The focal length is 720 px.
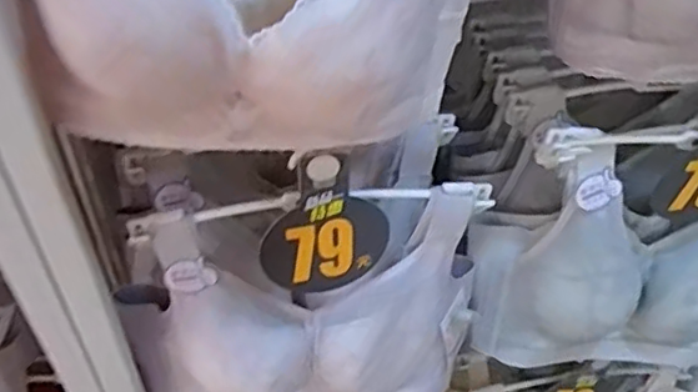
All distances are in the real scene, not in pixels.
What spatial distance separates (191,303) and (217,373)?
8.2cm

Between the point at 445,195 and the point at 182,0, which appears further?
the point at 445,195

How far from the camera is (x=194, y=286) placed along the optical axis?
21.21 inches

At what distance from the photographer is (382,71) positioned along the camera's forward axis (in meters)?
0.36

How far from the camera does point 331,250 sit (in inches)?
21.05

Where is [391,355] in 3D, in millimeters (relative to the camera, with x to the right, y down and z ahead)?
(36, 138, 619)

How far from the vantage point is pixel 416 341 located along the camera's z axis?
2.060 ft

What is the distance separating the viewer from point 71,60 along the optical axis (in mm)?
357

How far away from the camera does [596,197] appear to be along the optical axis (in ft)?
1.94

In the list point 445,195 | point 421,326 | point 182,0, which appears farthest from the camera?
point 421,326

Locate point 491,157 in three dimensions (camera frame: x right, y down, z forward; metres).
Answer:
(0.136, -0.036, 0.702)

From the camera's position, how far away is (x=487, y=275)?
2.239 feet

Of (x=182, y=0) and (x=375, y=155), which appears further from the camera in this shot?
(x=375, y=155)

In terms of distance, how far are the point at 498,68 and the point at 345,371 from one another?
29.9cm

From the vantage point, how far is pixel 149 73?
355 mm

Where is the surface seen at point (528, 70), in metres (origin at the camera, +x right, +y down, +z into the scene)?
(0.156, -0.108, 0.640)

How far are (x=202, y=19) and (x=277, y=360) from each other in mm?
333

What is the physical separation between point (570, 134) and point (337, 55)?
0.28 metres

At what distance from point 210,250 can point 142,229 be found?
0.289 ft

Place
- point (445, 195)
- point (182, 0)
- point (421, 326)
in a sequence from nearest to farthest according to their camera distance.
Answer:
point (182, 0)
point (445, 195)
point (421, 326)

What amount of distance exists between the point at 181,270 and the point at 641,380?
0.62 m

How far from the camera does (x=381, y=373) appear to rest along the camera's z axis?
62.9cm
